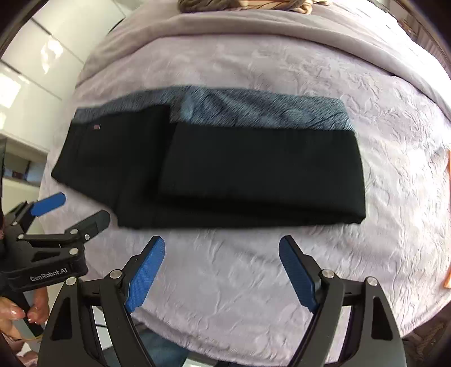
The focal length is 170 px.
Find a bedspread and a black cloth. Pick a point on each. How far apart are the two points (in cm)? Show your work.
Bedspread: pixel (221, 296), depth ≈ 18.0 cm
Black cloth: pixel (293, 168), depth ≈ 16.3 cm
Gap in the image plane ≈ 16.3 cm
Depth gap = 18.0 - 16.3 = 1.7 cm
Straight-line distance = √(gap in the image plane² + depth gap²) = √(16.3² + 1.7²) = 16.4 cm
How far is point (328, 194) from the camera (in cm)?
14.8
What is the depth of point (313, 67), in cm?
19.8
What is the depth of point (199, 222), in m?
0.197
